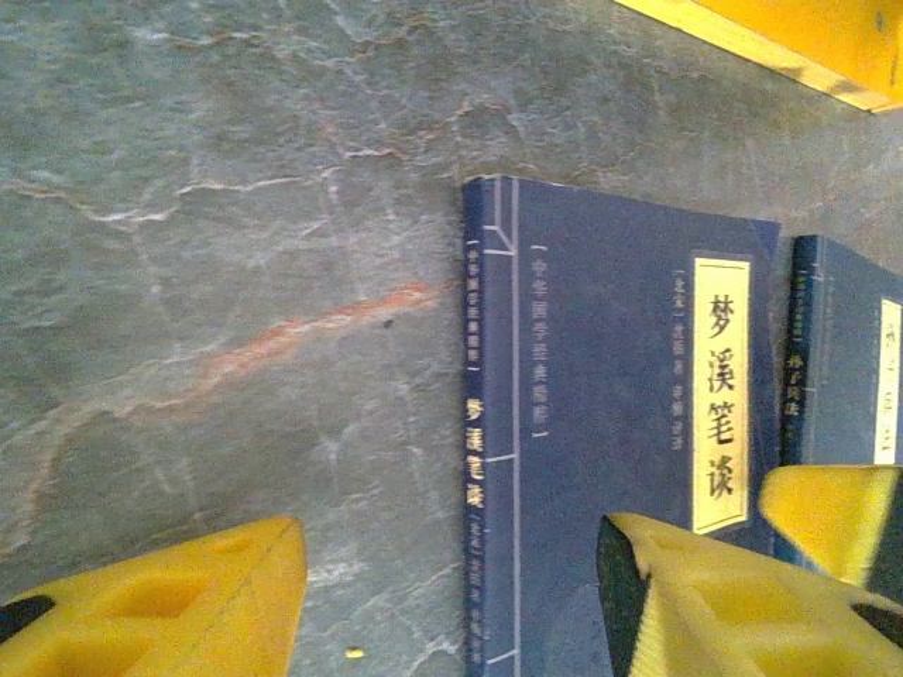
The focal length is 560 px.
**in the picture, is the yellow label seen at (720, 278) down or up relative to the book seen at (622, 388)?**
up

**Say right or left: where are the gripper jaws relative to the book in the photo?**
left

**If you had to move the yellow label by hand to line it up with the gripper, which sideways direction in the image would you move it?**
left

